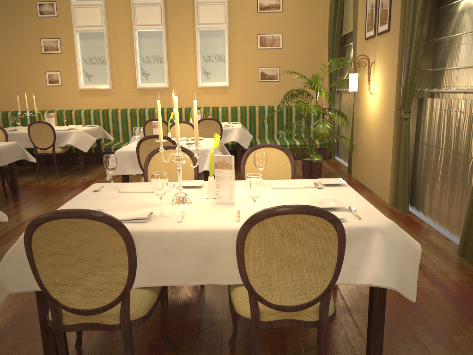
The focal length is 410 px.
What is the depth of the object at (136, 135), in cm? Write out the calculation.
Opposite edges: (137, 127), (137, 143)
Actual size: about 19.0 cm
Apparent size = 143 - 127 = 16 px
Depth = focal length * actual size / apparent size = 410 * 19.0 / 16 = 486.9 cm
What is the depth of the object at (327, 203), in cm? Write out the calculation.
Opposite edges: (311, 204), (341, 203)
Actual size: about 16.3 cm
Apparent size = sqrt((341 - 311)^2 + (204 - 203)^2) = 30 px
Depth = focal length * actual size / apparent size = 410 * 16.3 / 30 = 222.8 cm
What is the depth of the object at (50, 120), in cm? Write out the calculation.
Opposite edges: (54, 113), (54, 127)
Actual size: about 24.7 cm
Apparent size = 127 - 113 = 14 px
Depth = focal length * actual size / apparent size = 410 * 24.7 / 14 = 723.4 cm
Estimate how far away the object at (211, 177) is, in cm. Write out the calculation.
Opposite edges: (216, 133), (211, 199)
Actual size: about 39.5 cm
Apparent size = sqrt((216 - 211)^2 + (199 - 133)^2) = 66 px
Depth = focal length * actual size / apparent size = 410 * 39.5 / 66 = 245.4 cm
